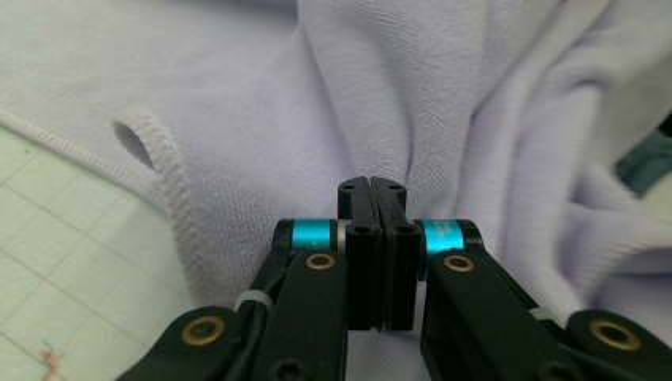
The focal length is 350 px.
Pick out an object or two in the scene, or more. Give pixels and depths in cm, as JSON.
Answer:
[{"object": "towel", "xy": [397, 96], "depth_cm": 12.8}]

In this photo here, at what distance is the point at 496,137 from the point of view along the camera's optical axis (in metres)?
0.130

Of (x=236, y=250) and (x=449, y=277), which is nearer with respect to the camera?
(x=449, y=277)

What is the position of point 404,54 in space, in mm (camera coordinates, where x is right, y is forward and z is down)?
(25, 126, -50)

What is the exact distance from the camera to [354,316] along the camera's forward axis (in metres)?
0.083

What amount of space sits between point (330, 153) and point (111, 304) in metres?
0.097

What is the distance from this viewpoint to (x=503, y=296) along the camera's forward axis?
0.205 feet

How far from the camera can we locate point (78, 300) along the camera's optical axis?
0.122 metres

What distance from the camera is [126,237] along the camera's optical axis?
0.440 ft

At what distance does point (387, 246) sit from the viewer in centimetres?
8.1

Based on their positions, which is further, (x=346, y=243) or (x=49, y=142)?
(x=49, y=142)

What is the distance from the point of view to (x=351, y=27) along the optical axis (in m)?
0.139

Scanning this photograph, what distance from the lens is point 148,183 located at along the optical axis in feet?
0.477

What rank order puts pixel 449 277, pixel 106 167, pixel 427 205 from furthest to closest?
pixel 106 167 → pixel 427 205 → pixel 449 277

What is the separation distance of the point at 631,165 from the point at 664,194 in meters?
0.028

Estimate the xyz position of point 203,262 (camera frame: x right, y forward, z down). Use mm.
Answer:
(-36, 94, 20)

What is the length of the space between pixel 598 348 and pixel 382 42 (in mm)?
115

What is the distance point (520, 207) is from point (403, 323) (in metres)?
0.063
